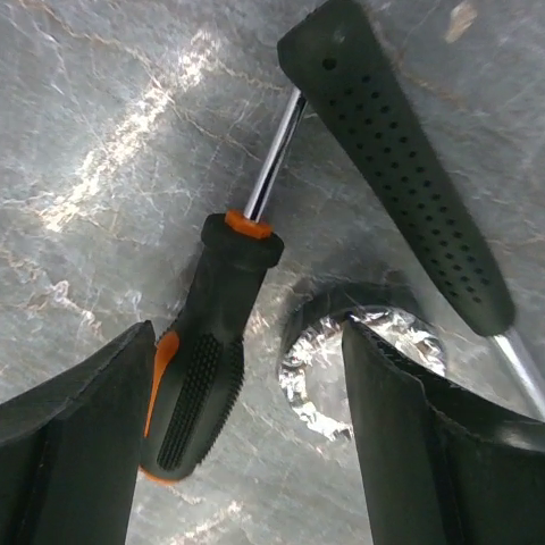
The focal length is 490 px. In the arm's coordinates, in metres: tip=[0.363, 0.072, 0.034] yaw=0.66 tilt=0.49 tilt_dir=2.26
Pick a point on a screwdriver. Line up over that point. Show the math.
Screwdriver: pixel (199, 358)
Spot straight below the gripper: (248, 333)
Gap right in the image ≈ -0.015 m
Gap up in the image ≈ -0.006 m
Image right, in the arm's axes = (cos(yaw), sin(yaw)) = (cos(0.66), sin(0.66)) = (0.790, 0.613)
Image up, in the arm's axes = (-sin(yaw), cos(yaw)) = (-0.613, 0.790)
Move = gap right · image right + gap up · image up = -0.015 · (0.790, 0.613) + (-0.006) · (-0.613, 0.790) = (-0.008, -0.014) m
Goal = tip + move = (0.363, 0.072) + (-0.008, -0.014) = (0.355, 0.058) m
Length of the move = √((-0.008)² + (-0.014)²) = 0.016 m
Lined up before moving (within 0.02 m)? 0.016 < 0.02, so yes
